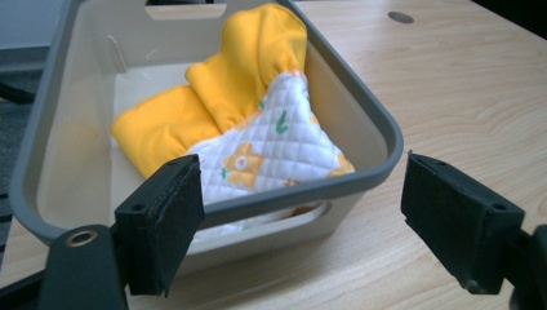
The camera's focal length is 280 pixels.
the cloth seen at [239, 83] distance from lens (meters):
0.22
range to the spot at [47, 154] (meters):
0.14
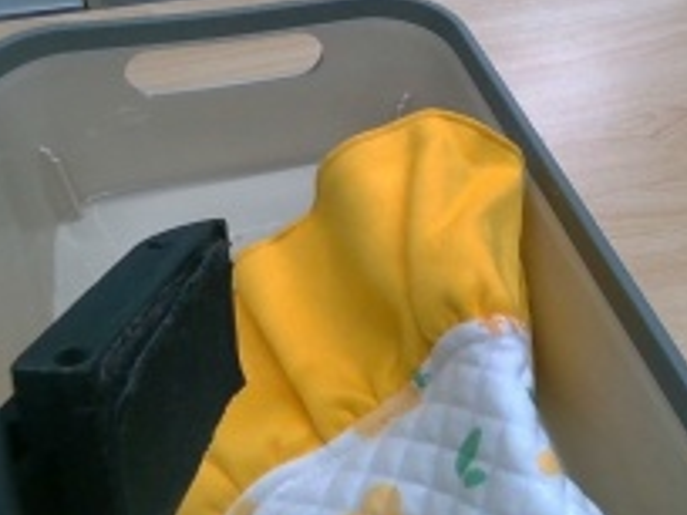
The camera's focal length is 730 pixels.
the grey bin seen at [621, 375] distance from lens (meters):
0.22
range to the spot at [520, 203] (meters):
0.24
